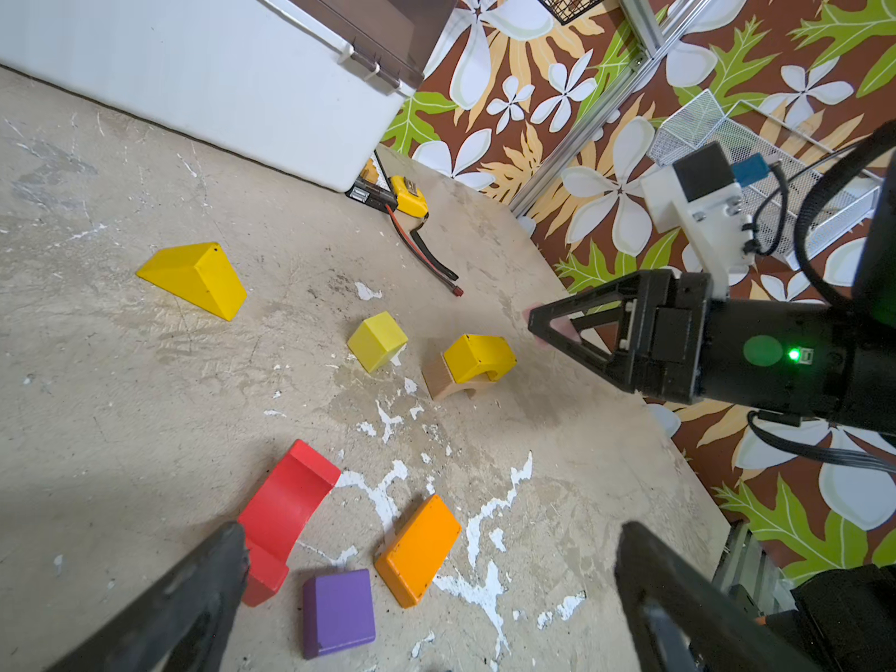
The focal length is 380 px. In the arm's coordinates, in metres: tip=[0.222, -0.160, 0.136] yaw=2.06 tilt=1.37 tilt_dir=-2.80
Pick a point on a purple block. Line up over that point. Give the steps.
Purple block: at (338, 610)
Spot straight below the gripper: (249, 658)
Error right in the picture ≈ 0.031 m
Error up in the picture ≈ 0.018 m
Picture right, in the arm's axes = (cos(yaw), sin(yaw)) = (cos(2.06), sin(2.06)) = (-0.470, 0.883)
Picture up, in the arm's axes = (-sin(yaw), cos(yaw)) = (-0.883, -0.470)
Move = error right * picture right + error up * picture up = 0.031 * (-0.470, 0.883) + 0.018 * (-0.883, -0.470) = (-0.030, 0.019) m
Target = tip + move = (0.222, -0.160) + (-0.030, 0.019) = (0.192, -0.141) m
Distance to move = sqrt((-0.030)^2 + 0.019^2) = 0.036 m
Lined up before the move (within 0.02 m)? 0.036 >= 0.02, so no
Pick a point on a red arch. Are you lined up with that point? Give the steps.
Red arch: at (285, 512)
Spot straight below the gripper: (249, 658)
Error right in the picture ≈ -0.005 m, after correcting for the viewing angle (in raw pixels, the point is right of the landing spot)
Error up in the picture ≈ 0.052 m
Picture right, in the arm's axes = (cos(yaw), sin(yaw)) = (cos(2.06), sin(2.06)) = (-0.470, 0.883)
Picture up, in the arm's axes = (-sin(yaw), cos(yaw)) = (-0.883, -0.470)
Move = error right * picture right + error up * picture up = -0.005 * (-0.470, 0.883) + 0.052 * (-0.883, -0.470) = (-0.044, -0.029) m
Target = tip + move = (0.222, -0.160) + (-0.044, -0.029) = (0.178, -0.189) m
Distance to move = sqrt((-0.044)^2 + (-0.029)^2) = 0.053 m
Lined up (within 0.02 m)? 0.053 >= 0.02, so no
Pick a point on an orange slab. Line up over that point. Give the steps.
Orange slab: at (419, 550)
Spot straight below the gripper: (249, 658)
Error right in the picture ≈ 0.078 m
Error up in the picture ≈ 0.053 m
Picture right, in the arm's axes = (cos(yaw), sin(yaw)) = (cos(2.06), sin(2.06)) = (-0.470, 0.883)
Picture up, in the arm's axes = (-sin(yaw), cos(yaw)) = (-0.883, -0.470)
Move = error right * picture right + error up * picture up = 0.078 * (-0.470, 0.883) + 0.053 * (-0.883, -0.470) = (-0.083, 0.044) m
Target = tip + move = (0.222, -0.160) + (-0.083, 0.044) = (0.139, -0.116) m
Distance to move = sqrt((-0.083)^2 + 0.044^2) = 0.094 m
Lined up before the move (within 0.02 m)? 0.094 >= 0.02, so no
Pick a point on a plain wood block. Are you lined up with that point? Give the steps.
Plain wood block: at (438, 378)
Spot straight below the gripper: (249, 658)
Error right in the picture ≈ 0.091 m
Error up in the picture ≈ 0.184 m
Picture right, in the arm's axes = (cos(yaw), sin(yaw)) = (cos(2.06), sin(2.06)) = (-0.470, 0.883)
Picture up, in the arm's axes = (-sin(yaw), cos(yaw)) = (-0.883, -0.470)
Move = error right * picture right + error up * picture up = 0.091 * (-0.470, 0.883) + 0.184 * (-0.883, -0.470) = (-0.205, -0.006) m
Target = tip + move = (0.222, -0.160) + (-0.205, -0.006) = (0.017, -0.166) m
Distance to move = sqrt((-0.205)^2 + (-0.006)^2) = 0.205 m
Lined up (within 0.02 m)? 0.205 >= 0.02, so no
